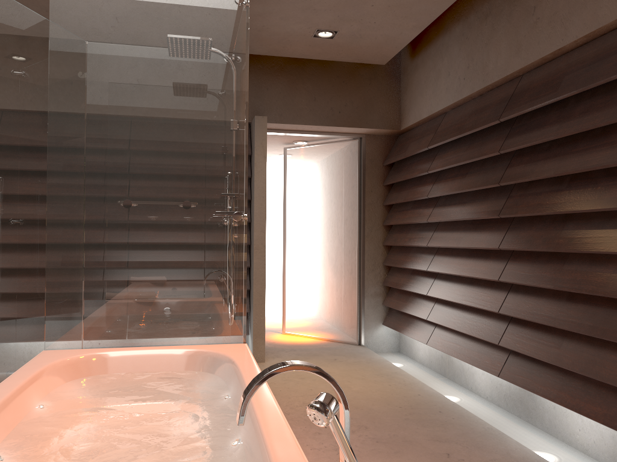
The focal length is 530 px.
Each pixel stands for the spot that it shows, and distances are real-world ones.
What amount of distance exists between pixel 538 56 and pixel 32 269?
2960 millimetres

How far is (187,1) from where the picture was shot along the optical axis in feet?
8.32

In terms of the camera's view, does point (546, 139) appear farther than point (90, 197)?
Yes

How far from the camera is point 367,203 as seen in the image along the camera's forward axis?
16.6ft

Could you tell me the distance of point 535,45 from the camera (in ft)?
9.69

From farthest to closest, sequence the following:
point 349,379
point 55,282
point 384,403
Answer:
point 349,379 → point 384,403 → point 55,282

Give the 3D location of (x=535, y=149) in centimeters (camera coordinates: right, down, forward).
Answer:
(127, -46, 298)

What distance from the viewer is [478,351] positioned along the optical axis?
3450mm

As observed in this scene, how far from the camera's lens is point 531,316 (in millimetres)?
2852

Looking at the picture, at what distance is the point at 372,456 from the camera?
8.08 ft

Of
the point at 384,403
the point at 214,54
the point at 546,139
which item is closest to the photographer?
the point at 214,54

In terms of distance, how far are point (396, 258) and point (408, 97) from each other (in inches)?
56.6

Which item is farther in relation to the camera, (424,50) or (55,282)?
(424,50)

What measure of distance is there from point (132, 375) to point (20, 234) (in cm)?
105

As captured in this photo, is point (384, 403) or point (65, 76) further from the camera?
point (384, 403)

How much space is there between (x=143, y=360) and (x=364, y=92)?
3280mm

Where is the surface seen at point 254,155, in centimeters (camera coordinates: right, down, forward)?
(-44, -61, 433)

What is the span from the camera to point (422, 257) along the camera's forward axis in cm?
431

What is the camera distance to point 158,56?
2.51m

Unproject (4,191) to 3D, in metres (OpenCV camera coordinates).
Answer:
(-1.50, -0.19, 2.64)

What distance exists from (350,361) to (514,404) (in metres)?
1.44

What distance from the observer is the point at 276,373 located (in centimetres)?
102

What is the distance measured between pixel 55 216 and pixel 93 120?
1.55ft
